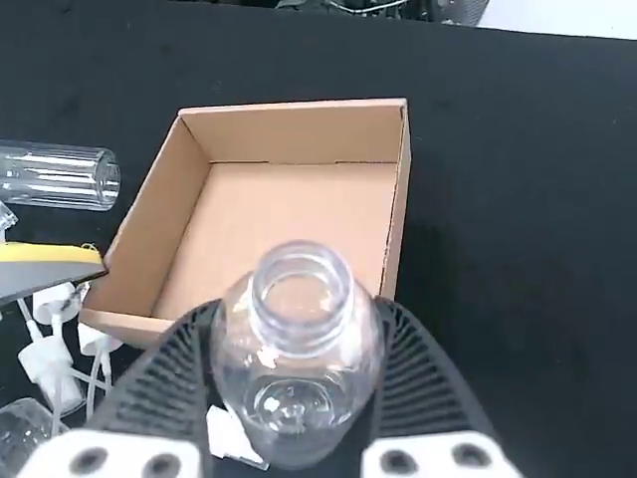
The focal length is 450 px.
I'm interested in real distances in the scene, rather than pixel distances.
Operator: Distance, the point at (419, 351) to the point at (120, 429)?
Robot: 65 mm
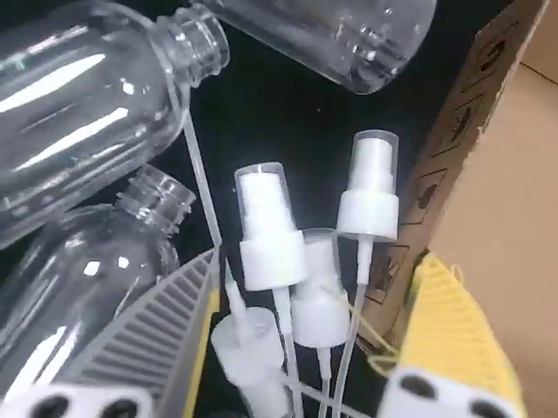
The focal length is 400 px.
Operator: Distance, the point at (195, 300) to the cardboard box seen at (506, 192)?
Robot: 174 mm
